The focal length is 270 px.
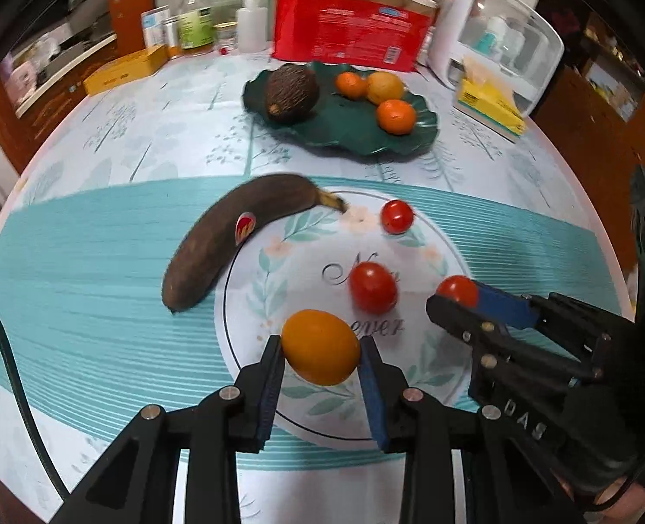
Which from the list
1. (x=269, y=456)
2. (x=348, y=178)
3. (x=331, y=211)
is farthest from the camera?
(x=348, y=178)

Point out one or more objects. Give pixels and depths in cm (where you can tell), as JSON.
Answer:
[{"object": "black cable", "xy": [11, 365]}, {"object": "orange-yellow tomato", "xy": [320, 347], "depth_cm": 10.5}]

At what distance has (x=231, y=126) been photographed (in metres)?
0.261

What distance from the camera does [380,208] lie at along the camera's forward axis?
0.736ft

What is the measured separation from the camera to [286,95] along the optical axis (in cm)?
22.8

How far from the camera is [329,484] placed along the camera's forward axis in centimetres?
12.0

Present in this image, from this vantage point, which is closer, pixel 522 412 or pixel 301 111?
pixel 522 412

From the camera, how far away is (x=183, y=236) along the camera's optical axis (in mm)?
188

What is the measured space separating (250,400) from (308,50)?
0.506 metres

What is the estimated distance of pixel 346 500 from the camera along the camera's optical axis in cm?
11.5

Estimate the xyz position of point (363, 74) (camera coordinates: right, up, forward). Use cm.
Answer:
(6.5, 29.0, 33.2)

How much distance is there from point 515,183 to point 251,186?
13.64 inches

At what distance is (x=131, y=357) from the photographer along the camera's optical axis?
139mm

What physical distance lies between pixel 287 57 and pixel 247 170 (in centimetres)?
31.8

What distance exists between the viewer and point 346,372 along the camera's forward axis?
0.109 metres

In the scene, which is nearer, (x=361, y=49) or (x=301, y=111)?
(x=301, y=111)

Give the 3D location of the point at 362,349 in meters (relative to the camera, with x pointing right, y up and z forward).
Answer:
(0.017, -0.038, 0.110)

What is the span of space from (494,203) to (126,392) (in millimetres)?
391
